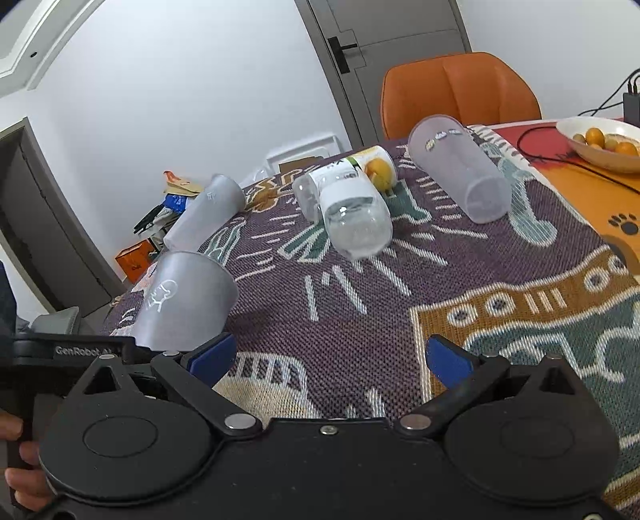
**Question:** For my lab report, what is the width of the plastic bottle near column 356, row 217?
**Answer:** Side to side, the width of the plastic bottle near column 356, row 217 is about 2.4 in.

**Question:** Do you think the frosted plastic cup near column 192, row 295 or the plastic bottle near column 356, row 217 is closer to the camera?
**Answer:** Out of the frosted plastic cup near column 192, row 295 and the plastic bottle near column 356, row 217, closest to the camera is the frosted plastic cup.

